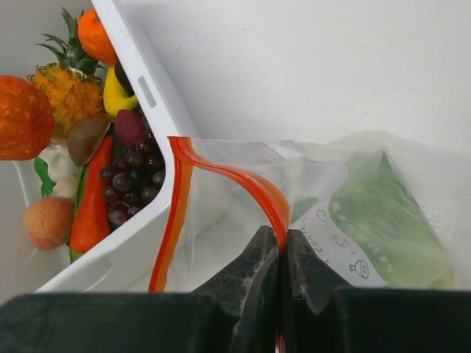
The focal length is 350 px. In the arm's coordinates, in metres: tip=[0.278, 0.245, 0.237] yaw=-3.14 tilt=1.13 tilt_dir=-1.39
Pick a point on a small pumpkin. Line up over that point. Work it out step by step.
Small pumpkin: at (11, 104)
Where the gripper would land: (359, 257)
Error right in the picture ≈ -0.267 m
Error up in the picture ≈ 0.124 m
Picture right, in the arm's axes = (cos(yaw), sin(yaw)) = (cos(-3.14), sin(-3.14)) = (-1.000, -0.002)
Picture up, in the arm's axes = (-sin(yaw), cos(yaw)) = (0.002, -1.000)
Move = error right · picture right + error up · picture up = -0.267 · (-1.000, -0.002) + 0.124 · (0.002, -1.000) = (0.267, -0.123) m
Goal = tip + move = (0.278, 0.245) + (0.267, -0.123) = (0.545, 0.122) m
Length of the move = √(0.267² + (-0.123)²) = 0.294 m
Lined up before the move (within 0.02 m)? 0.294 ≥ 0.02, so no
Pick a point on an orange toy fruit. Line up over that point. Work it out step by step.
Orange toy fruit: at (93, 35)
Where the gripper would land: (359, 257)
Error right in the picture ≈ -0.313 m
Error up in the picture ≈ 0.275 m
Picture right, in the arm's axes = (cos(yaw), sin(yaw)) = (cos(-3.14), sin(-3.14)) = (-1.000, -0.002)
Picture up, in the arm's axes = (-sin(yaw), cos(yaw)) = (0.002, -1.000)
Move = error right · picture right + error up · picture up = -0.313 · (-1.000, -0.002) + 0.275 · (0.002, -1.000) = (0.314, -0.274) m
Goal = tip + move = (0.278, 0.245) + (0.314, -0.274) = (0.592, -0.029) m
Length of the move = √(0.314² + (-0.274)²) = 0.417 m
Lined up before the move (within 0.02 m)? 0.417 ≥ 0.02, so no
